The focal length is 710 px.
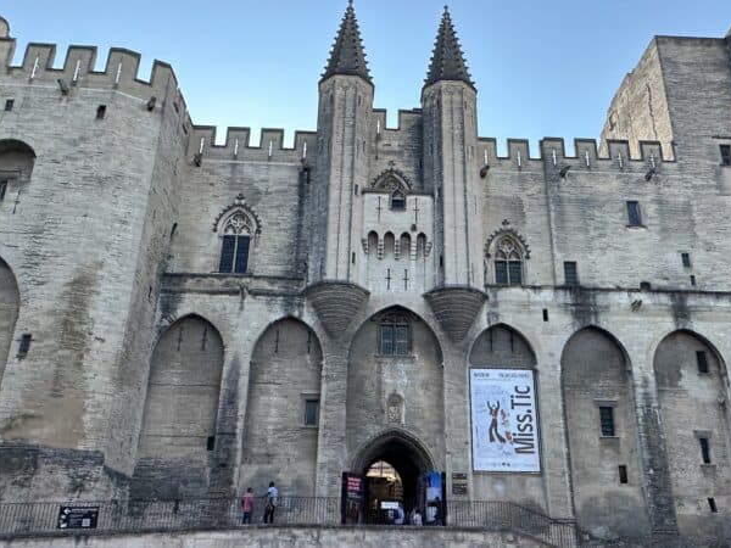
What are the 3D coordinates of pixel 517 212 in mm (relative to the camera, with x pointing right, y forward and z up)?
(5352, 24805, 2170)

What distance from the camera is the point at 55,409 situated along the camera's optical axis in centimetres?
1787

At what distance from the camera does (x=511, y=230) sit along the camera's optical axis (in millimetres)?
24507

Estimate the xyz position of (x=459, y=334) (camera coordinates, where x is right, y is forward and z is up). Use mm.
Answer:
(2865, 21406, -1827)

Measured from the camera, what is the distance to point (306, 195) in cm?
2457

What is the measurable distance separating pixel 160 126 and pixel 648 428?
17442 mm

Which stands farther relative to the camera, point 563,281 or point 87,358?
point 563,281

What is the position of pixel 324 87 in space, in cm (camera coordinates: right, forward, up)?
(-140, 2479, 649)

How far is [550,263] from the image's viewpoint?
78.9ft

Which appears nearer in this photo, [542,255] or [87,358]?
[87,358]

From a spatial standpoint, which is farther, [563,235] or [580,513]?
[563,235]

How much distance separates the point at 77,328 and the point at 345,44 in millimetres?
13609

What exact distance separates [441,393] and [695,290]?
368 inches

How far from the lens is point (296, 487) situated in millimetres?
20200

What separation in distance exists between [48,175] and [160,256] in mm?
3845

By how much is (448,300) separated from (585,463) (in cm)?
632

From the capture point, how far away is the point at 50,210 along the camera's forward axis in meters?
20.3

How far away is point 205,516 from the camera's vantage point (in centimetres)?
1930

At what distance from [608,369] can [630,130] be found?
45.5ft

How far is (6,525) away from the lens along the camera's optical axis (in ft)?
53.9

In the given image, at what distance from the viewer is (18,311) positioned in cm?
1927
